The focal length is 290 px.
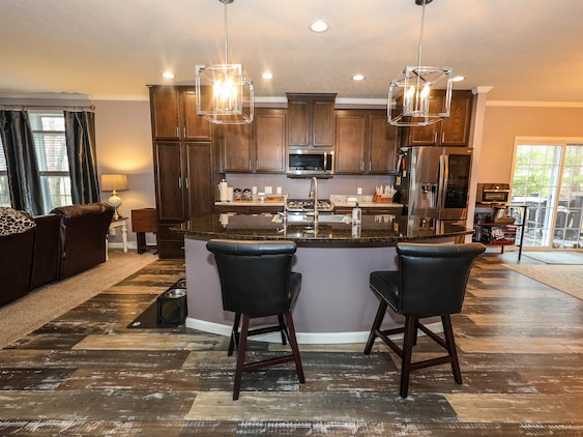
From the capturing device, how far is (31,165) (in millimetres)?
5004

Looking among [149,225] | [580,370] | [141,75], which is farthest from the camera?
[149,225]

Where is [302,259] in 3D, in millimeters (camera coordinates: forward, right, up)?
(2245, 90, -312)

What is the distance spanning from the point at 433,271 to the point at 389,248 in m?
0.65

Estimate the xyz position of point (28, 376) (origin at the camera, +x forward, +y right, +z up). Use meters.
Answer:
(1.95, -1.71, -1.03)

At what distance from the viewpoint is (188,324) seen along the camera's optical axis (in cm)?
258

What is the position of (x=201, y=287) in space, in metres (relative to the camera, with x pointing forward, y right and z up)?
(2.46, -0.74, -0.57)

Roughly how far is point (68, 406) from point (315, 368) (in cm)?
147

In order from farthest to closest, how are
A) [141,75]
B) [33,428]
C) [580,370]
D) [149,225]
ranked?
[149,225]
[141,75]
[580,370]
[33,428]

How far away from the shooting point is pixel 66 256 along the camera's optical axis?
11.7ft

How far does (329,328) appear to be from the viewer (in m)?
2.33

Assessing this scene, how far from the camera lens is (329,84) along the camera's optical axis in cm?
422

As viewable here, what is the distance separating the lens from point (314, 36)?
2752 mm

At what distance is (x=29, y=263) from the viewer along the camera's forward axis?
3.10m

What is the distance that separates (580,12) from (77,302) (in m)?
5.14

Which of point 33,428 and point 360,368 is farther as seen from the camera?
point 360,368

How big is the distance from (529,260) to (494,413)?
417 cm

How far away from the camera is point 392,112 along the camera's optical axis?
478 cm

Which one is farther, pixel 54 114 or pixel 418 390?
pixel 54 114

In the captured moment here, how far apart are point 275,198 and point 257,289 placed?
11.4 ft

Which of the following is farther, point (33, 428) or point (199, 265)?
point (199, 265)

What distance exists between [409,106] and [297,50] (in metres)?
1.45

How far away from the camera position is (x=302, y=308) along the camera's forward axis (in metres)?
2.31
